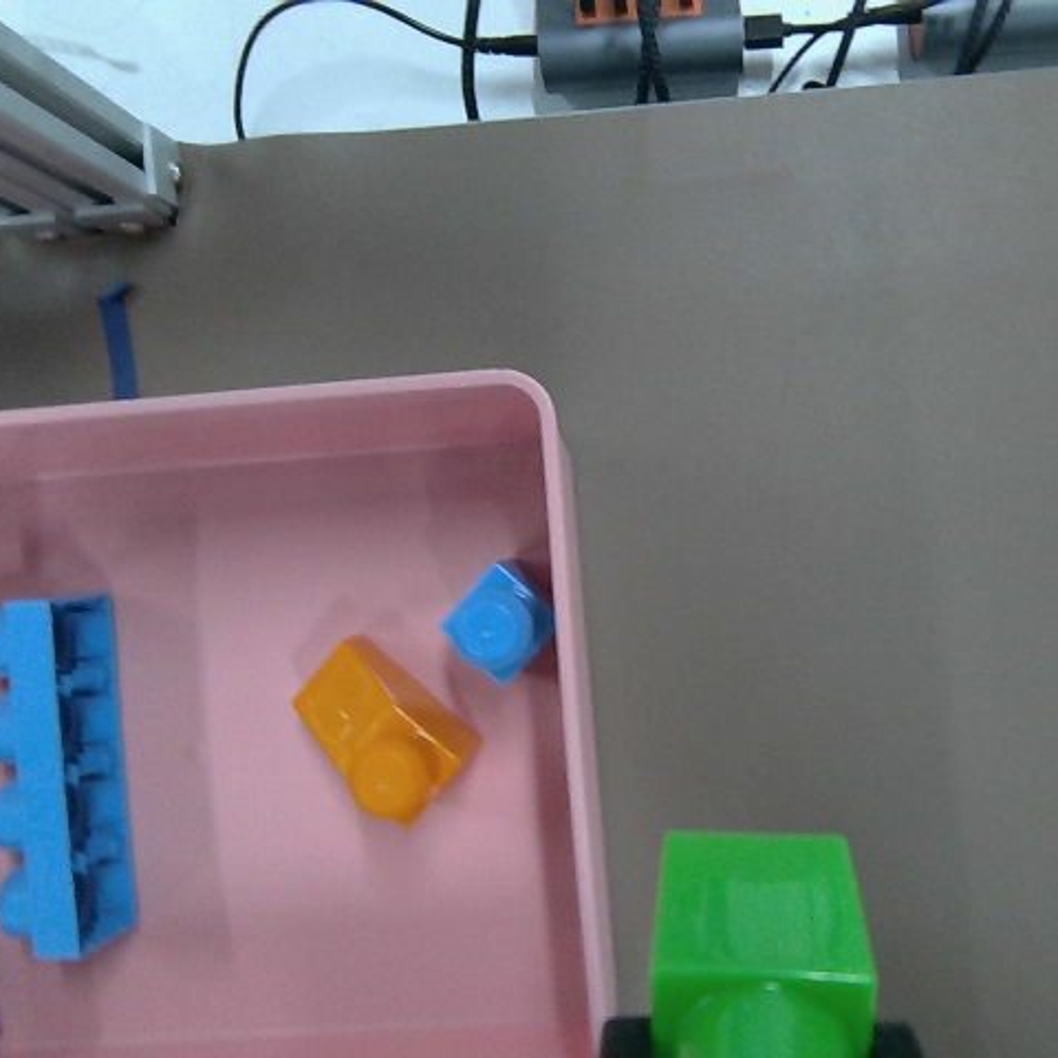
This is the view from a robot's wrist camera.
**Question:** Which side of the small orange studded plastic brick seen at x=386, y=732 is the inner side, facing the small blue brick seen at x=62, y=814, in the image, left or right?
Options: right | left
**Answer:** left

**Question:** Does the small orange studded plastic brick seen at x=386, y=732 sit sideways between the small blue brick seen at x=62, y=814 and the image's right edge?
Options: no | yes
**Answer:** yes

